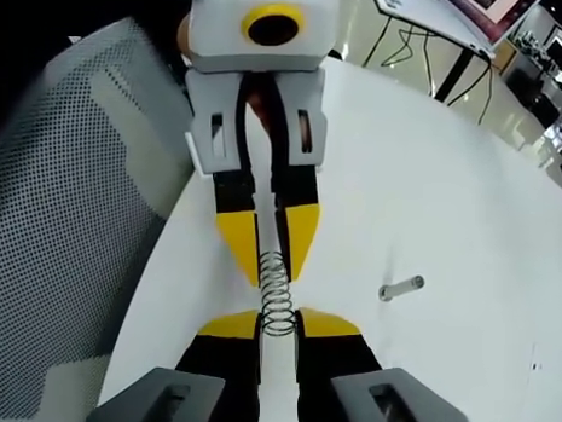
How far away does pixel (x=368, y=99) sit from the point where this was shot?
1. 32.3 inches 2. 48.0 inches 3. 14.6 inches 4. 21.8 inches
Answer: 3
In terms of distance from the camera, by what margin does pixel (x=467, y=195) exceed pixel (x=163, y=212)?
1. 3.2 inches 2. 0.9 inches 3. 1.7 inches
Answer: 3
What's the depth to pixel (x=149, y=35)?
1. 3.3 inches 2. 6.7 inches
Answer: 2
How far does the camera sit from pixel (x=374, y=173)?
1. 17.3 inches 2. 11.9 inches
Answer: 2
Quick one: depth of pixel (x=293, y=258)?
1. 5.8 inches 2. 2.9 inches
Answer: 1
